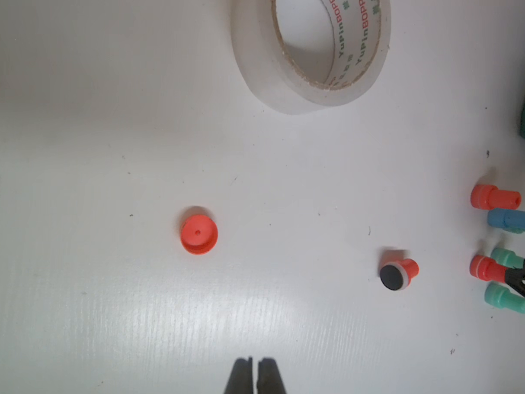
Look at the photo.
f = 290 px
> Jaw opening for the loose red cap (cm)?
2.7 centimeters
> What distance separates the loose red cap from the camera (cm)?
20.6 centimeters
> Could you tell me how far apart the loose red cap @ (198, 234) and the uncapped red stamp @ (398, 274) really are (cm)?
18.8 centimeters
